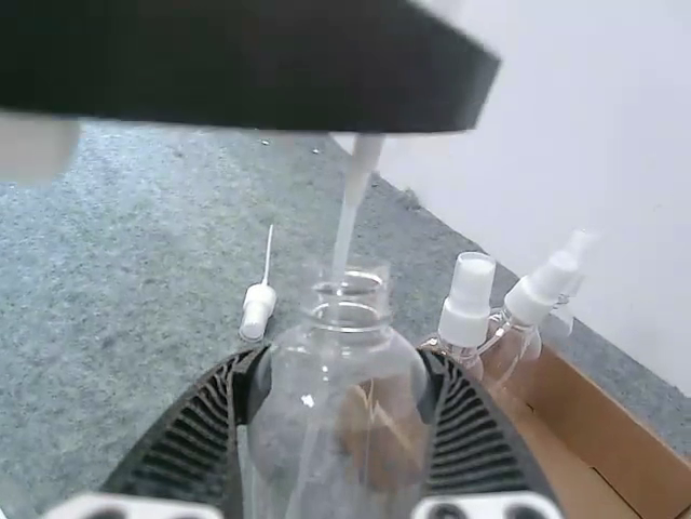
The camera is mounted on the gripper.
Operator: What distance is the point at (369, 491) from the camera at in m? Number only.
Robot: 0.104
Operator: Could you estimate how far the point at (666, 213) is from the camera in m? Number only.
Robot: 0.418
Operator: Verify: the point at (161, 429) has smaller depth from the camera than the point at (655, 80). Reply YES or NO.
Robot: YES
